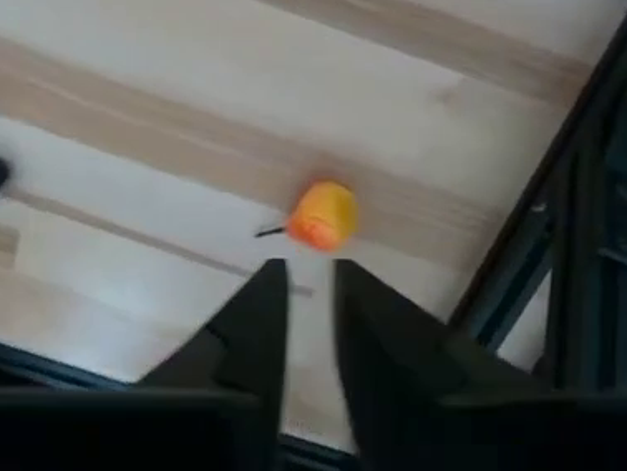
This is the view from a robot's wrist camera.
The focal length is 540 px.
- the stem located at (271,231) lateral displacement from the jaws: Left 5 mm.
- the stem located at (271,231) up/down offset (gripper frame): Down 62 mm.
